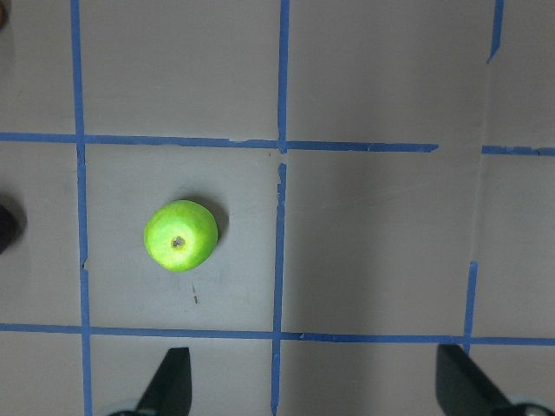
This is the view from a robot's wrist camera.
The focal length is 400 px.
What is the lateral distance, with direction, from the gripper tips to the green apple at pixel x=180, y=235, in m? left: 0.119 meters
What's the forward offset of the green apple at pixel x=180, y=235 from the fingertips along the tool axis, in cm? ~26.4 centimeters
